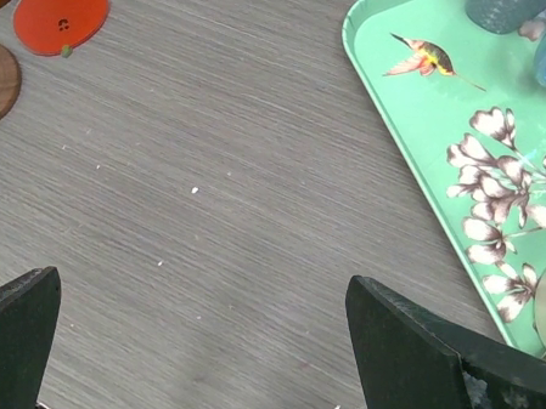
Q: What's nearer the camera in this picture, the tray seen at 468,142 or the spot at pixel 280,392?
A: the spot at pixel 280,392
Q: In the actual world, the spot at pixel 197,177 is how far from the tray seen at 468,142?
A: 8.1 inches
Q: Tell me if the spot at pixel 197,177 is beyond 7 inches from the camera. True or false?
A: true
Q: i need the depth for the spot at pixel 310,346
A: 14.4 inches
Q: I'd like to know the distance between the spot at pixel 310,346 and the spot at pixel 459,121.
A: 8.0 inches
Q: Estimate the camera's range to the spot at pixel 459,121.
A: 16.5 inches
